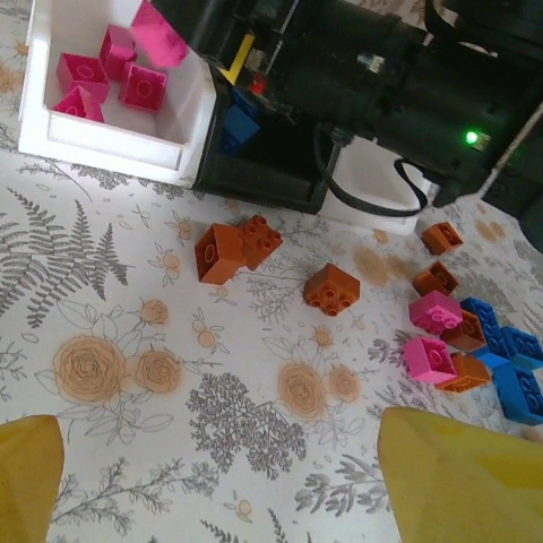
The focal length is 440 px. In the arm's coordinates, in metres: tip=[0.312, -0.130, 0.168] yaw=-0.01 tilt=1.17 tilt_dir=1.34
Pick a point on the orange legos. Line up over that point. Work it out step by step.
Orange legos: at (235, 246)
Going straight down, the gripper lands at: (66, 530)
Error right in the image ≈ 0.075 m
Error up in the image ≈ 0.172 m
Image right, in the arm's axes = (cos(yaw), sin(yaw)) = (cos(-0.01), sin(-0.01)) = (1.000, -0.010)
Image up, in the arm's axes = (-sin(yaw), cos(yaw)) = (0.010, 1.000)
Move = error right × image right + error up × image up = 0.075 × (1.000, -0.010) + 0.172 × (0.010, 1.000) = (0.077, 0.171) m
Goal = tip + move = (0.312, -0.130) + (0.077, 0.171) = (0.389, 0.041) m
Length of the move = √(0.077² + 0.171²) = 0.188 m
Lined up before the move (within 0.02 m)? 0.188 ≥ 0.02, so no
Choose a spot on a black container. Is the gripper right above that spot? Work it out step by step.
Black container: at (265, 186)
Going straight down, the gripper lands at: (66, 530)
Error right in the image ≈ 0.102 m
Error up in the image ≈ 0.241 m
Image right, in the arm's axes = (cos(yaw), sin(yaw)) = (cos(-0.01), sin(-0.01)) = (1.000, -0.010)
Image up, in the arm's axes = (-sin(yaw), cos(yaw)) = (0.010, 1.000)
Move = error right × image right + error up × image up = 0.102 × (1.000, -0.010) + 0.241 × (0.010, 1.000) = (0.104, 0.240) m
Goal = tip + move = (0.312, -0.130) + (0.104, 0.240) = (0.416, 0.110) m
Length of the move = √(0.104² + 0.240²) = 0.262 m
Lined up (within 0.02 m)? 0.262 ≥ 0.02, so no
